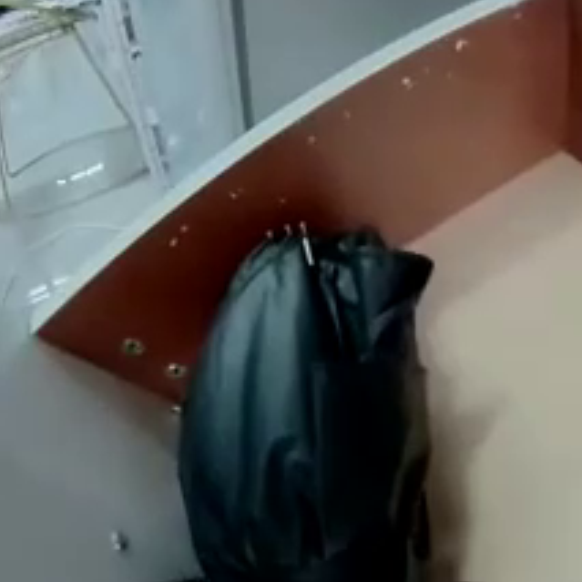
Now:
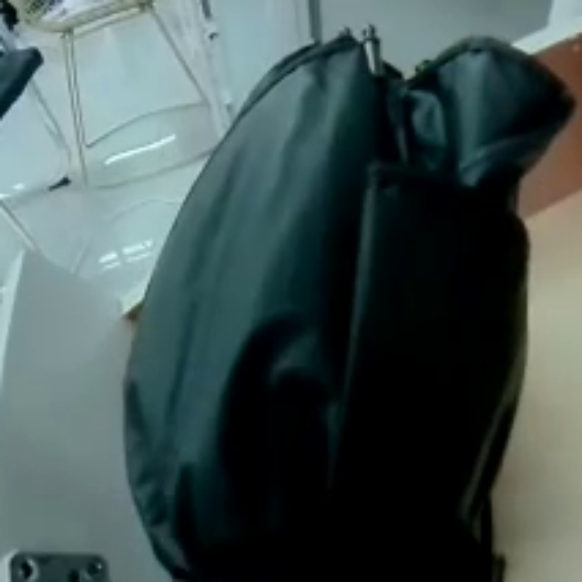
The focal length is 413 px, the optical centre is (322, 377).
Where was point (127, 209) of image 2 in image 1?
[53, 237]
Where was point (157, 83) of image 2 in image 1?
[81, 108]
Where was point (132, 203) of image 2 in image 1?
[59, 231]
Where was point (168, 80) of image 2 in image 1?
[92, 105]
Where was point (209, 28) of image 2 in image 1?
[132, 49]
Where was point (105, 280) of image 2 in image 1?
[30, 309]
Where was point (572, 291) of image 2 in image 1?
[524, 274]
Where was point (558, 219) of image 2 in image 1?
[496, 207]
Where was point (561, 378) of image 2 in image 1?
[523, 366]
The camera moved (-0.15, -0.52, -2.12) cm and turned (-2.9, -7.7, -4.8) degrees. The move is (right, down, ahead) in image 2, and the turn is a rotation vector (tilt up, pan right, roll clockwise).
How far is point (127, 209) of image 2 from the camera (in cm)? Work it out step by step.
Same point in image 1: (53, 237)
Lens distortion: too large to triangulate
Depth ≈ 100.4 cm
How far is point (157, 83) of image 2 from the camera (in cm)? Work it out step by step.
Same point in image 1: (81, 108)
Lens distortion: too large to triangulate
Depth ≈ 137.8 cm
